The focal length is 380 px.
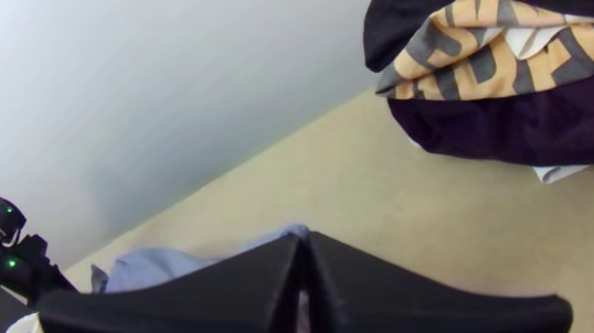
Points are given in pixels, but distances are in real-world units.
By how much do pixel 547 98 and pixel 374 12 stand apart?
0.549 ft

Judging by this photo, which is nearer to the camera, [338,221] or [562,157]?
[562,157]

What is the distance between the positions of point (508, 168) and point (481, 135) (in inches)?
1.69

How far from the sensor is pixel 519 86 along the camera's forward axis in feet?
0.743

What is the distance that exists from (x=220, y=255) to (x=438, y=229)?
0.266 metres

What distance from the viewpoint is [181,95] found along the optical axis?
634mm

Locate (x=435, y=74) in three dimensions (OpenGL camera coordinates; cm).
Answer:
(10.1, 6.7, -25.8)

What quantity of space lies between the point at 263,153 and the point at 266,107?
0.131 m

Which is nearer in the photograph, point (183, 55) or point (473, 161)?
point (473, 161)

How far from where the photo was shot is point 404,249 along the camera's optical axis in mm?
289

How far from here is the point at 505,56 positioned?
22.9 cm

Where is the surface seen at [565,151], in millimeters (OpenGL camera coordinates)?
(178, 7, -206)

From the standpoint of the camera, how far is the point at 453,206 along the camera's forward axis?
285 mm

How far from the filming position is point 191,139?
695 mm

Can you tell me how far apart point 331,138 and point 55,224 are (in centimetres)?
86.6

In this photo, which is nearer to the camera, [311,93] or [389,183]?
[389,183]

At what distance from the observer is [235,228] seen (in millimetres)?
460

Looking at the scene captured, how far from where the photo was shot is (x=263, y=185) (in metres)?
0.486

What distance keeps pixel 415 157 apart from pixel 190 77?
1.373 feet

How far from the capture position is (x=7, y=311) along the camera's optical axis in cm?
122.6

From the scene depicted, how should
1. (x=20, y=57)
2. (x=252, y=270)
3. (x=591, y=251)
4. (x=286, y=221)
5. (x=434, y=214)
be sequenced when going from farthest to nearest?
(x=20, y=57) > (x=286, y=221) > (x=434, y=214) > (x=591, y=251) > (x=252, y=270)

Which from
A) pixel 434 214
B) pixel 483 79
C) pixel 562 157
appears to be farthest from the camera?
pixel 434 214

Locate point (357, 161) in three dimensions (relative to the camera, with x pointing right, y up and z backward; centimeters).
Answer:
(6.4, 0.5, -40.2)
